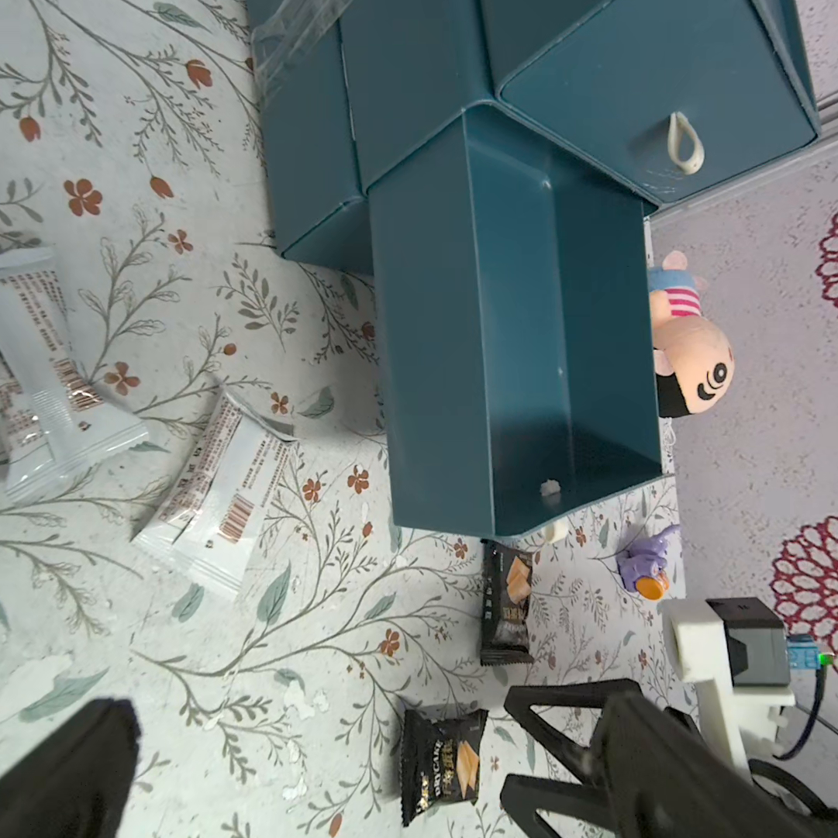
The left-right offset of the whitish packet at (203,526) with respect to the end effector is 8 centimetres left.
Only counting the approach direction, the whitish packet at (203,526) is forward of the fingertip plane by 13 centimetres.
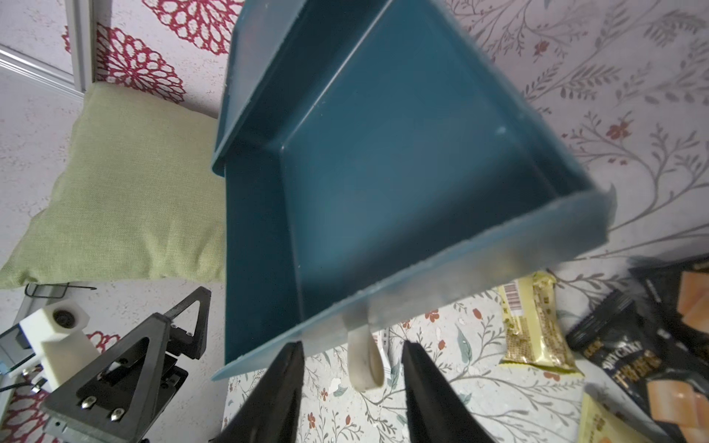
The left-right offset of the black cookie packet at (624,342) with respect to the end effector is 17 centimetres right.
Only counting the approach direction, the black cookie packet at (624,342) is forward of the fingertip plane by 5 centimetres.
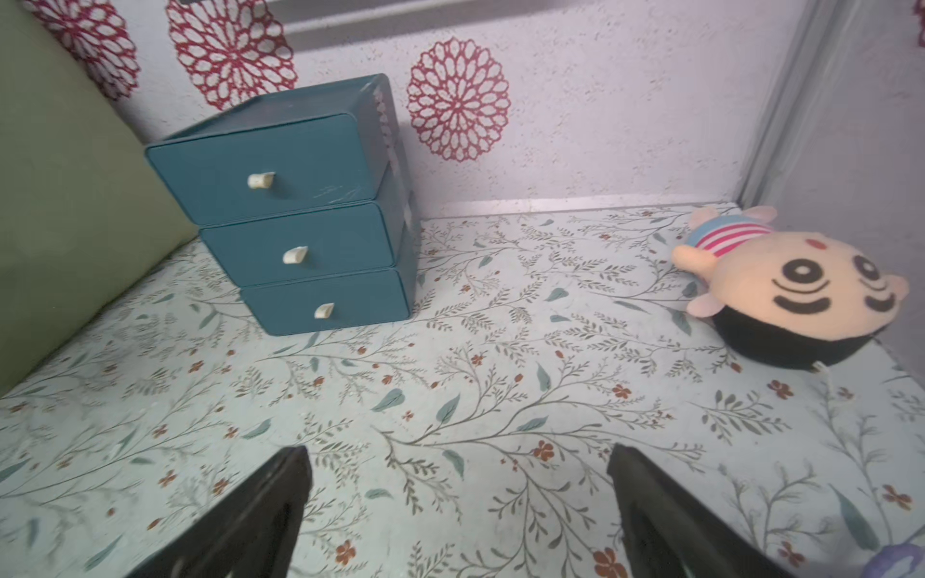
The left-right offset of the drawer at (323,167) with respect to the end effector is 12 centimetres left.
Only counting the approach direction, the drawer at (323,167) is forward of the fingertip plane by 24 centimetres.
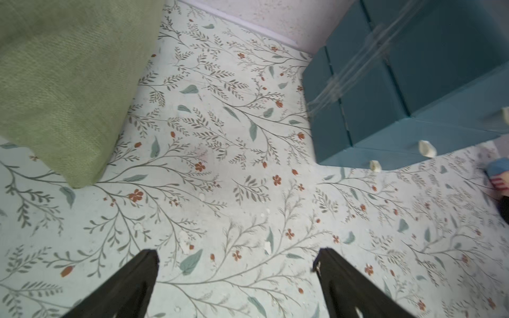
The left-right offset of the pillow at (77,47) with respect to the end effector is 14 centimetres left.
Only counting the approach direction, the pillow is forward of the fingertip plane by 11 centimetres.
